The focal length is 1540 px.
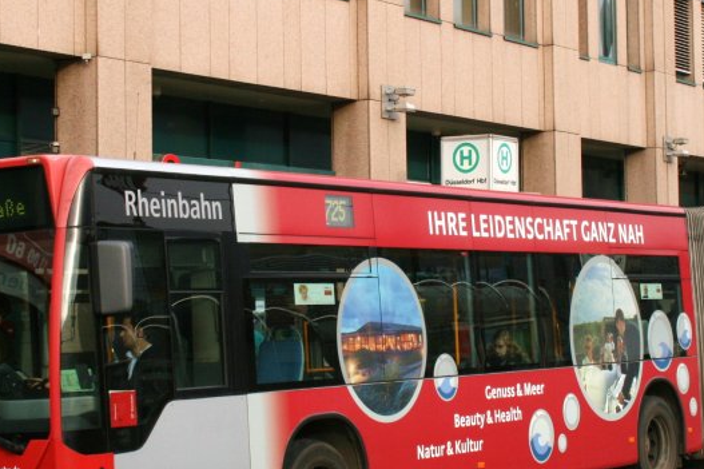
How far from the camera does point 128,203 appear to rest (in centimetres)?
1010

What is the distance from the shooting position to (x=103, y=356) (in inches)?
379

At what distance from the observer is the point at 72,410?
31.3ft

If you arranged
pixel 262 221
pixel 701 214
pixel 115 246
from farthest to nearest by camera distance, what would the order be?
pixel 701 214
pixel 262 221
pixel 115 246

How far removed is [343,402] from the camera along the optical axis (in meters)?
11.8

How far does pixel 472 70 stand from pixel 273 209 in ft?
49.8

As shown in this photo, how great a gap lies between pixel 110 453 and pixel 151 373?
65cm

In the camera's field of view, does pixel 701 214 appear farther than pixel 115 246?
Yes

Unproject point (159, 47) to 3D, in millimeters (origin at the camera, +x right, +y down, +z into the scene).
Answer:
(-2513, -2442, 20063)

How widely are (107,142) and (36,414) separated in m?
9.89

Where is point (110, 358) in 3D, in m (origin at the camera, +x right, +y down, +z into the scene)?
(-1.52, 0.78, 9.68)

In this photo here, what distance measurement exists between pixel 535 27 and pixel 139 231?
62.0 feet

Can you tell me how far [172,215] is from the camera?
34.4 ft

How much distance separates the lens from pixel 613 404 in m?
15.5

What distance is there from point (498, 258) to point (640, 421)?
3037 mm

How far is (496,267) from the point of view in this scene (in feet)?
45.7

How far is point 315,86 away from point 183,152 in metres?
2.18

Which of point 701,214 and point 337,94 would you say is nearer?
point 701,214

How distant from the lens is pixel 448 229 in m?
13.3

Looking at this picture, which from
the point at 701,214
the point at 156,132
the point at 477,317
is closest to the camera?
the point at 477,317

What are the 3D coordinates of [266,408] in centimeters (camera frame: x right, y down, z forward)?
(-61, 124, 1104)

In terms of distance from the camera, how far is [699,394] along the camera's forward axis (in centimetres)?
1715

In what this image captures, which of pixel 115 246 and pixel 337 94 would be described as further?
pixel 337 94
